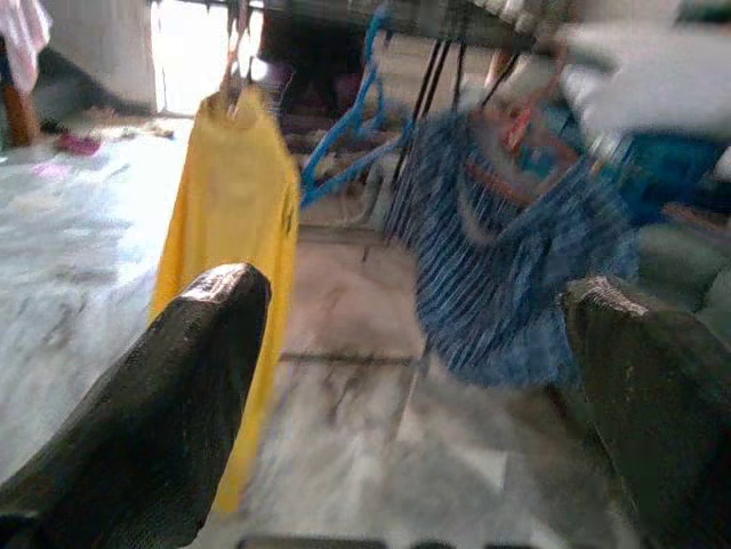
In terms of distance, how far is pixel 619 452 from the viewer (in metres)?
0.083

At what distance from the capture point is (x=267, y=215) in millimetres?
441

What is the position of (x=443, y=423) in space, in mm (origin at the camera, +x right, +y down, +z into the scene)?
(176, 355, 1073)

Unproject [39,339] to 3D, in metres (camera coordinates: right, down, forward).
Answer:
(-0.790, 0.164, 1.100)

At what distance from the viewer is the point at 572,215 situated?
55.5 cm

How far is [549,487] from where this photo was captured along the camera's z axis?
3.186 ft

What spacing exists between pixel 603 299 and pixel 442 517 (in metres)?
0.923

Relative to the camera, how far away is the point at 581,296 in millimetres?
97

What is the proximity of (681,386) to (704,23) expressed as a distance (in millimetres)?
1268

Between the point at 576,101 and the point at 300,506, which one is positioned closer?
the point at 300,506

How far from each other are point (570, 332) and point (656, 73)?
3.699 feet

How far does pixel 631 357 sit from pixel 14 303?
1.472 metres

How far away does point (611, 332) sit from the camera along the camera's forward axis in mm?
84

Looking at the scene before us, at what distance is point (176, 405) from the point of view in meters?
0.063

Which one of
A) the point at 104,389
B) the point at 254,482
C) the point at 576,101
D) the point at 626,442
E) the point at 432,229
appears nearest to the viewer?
the point at 104,389

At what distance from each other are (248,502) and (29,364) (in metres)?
0.613

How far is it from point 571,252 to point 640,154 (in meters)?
0.622

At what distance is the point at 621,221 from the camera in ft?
1.724

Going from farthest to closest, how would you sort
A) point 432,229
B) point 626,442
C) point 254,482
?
point 254,482 → point 432,229 → point 626,442

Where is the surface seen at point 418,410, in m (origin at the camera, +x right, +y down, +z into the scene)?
(0.120, 0.330, 1.097)

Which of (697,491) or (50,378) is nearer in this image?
(697,491)

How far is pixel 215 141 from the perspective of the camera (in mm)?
508

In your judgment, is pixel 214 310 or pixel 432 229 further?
pixel 432 229
